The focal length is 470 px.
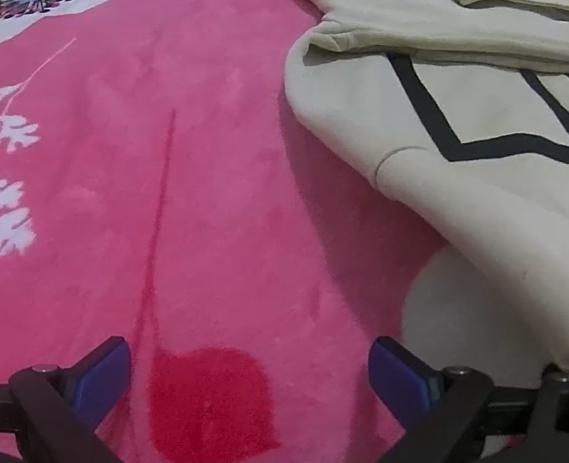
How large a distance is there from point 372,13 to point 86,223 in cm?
25.1

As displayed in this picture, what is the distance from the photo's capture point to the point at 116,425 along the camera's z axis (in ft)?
0.49

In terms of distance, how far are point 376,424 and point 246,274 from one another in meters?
0.08

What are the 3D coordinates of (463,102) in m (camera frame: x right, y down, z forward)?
(0.113, -0.080, 0.273)

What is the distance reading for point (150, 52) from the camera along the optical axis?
313 mm

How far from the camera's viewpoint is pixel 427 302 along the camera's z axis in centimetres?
18.3

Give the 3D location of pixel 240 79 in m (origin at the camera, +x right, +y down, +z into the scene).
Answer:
(-0.027, -0.095, 0.284)

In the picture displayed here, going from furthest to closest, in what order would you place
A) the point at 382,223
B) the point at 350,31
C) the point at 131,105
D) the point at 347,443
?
the point at 350,31 > the point at 131,105 > the point at 382,223 > the point at 347,443

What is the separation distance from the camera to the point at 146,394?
0.520 ft

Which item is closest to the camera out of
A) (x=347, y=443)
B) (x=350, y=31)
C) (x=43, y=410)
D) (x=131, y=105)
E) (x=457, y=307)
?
(x=43, y=410)

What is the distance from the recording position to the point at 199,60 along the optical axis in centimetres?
30.4

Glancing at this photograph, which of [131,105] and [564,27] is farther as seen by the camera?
[564,27]

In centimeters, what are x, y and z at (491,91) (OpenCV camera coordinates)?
(14.0, -9.2, 28.4)

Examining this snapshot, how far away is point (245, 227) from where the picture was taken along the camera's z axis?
0.21 m

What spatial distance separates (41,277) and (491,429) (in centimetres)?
17.5

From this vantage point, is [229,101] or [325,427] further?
[229,101]

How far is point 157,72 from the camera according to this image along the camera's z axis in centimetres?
29.0

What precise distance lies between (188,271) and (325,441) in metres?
0.09

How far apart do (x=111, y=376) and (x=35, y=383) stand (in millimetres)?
34

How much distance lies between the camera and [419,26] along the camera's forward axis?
30.6 centimetres

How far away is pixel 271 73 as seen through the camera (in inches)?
11.43

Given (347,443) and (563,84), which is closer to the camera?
(347,443)

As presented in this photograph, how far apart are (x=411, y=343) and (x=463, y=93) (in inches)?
7.19
